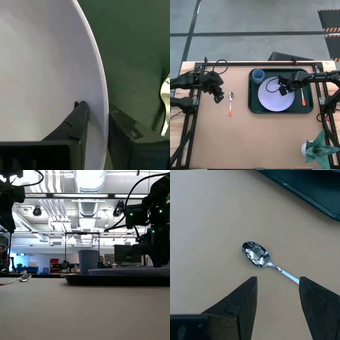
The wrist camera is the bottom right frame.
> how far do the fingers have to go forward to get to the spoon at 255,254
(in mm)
149 mm
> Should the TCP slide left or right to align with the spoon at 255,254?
left
